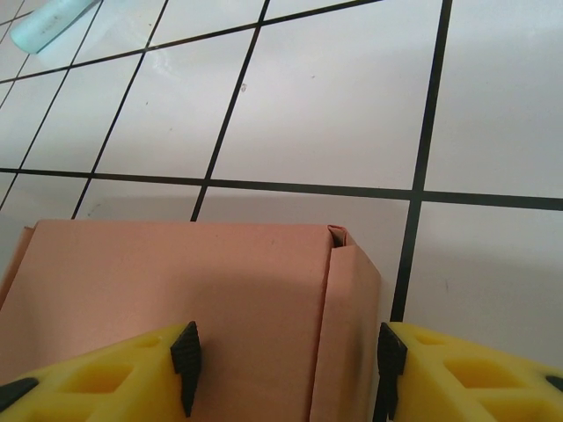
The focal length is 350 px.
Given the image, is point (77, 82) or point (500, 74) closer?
point (500, 74)

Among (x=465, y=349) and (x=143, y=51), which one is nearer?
(x=465, y=349)

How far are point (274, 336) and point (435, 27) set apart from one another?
139mm

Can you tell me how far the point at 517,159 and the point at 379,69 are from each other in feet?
0.222

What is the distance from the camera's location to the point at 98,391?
0.233ft

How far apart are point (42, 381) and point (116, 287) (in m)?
0.056

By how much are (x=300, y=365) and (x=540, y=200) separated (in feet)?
0.288

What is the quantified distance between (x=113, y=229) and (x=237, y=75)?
11.1 centimetres

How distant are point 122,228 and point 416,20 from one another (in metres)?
0.148

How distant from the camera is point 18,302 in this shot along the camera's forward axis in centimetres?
13.7

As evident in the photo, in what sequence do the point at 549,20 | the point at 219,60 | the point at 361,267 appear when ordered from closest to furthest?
the point at 361,267 < the point at 549,20 < the point at 219,60

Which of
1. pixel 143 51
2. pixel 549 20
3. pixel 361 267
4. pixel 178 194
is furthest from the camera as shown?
pixel 143 51

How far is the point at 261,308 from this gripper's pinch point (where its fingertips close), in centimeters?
1.2

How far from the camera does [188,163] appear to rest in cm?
18.4

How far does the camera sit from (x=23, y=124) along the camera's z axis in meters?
0.301

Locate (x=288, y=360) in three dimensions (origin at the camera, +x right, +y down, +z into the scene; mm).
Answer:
(2, 35, 84)

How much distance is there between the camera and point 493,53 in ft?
0.420

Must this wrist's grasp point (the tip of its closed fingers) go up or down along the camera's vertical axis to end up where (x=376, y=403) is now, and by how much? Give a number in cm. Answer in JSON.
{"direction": "down", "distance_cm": 2.4}

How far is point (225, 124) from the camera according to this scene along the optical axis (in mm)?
181

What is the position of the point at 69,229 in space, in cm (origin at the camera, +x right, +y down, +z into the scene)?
(-8.4, 0.6, 13.7)

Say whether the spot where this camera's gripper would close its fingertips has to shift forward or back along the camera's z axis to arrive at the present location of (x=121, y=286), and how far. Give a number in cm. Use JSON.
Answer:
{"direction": "forward", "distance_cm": 2.3}

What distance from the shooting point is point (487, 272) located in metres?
0.105

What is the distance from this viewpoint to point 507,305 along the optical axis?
0.327 ft

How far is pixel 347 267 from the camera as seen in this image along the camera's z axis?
3.39 inches

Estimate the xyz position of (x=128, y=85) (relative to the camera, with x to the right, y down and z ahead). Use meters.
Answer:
(-0.107, -0.091, 0.242)

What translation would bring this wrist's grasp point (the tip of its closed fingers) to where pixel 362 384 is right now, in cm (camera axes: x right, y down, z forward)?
(2.1, 1.3, 0.4)

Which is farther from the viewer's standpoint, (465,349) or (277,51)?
(277,51)
